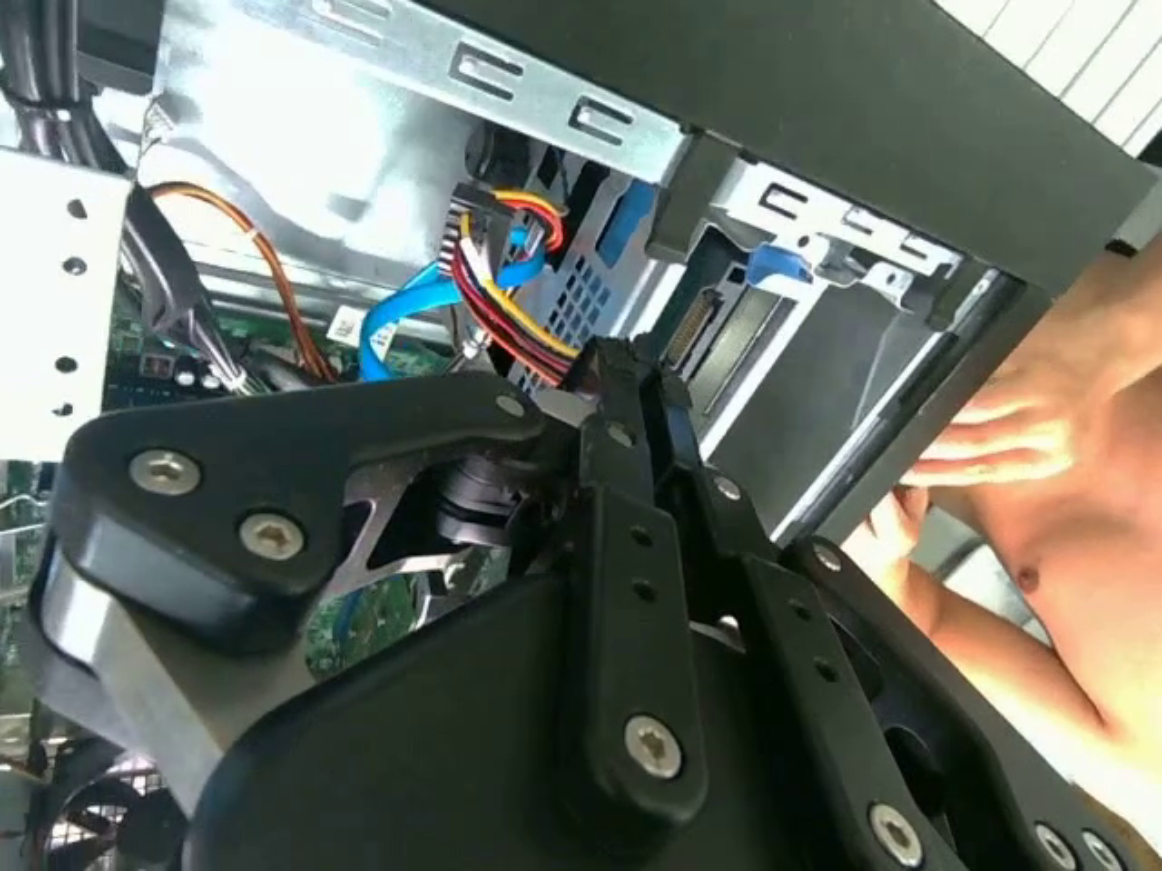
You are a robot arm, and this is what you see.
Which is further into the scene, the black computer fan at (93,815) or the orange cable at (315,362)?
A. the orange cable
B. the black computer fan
B. the black computer fan
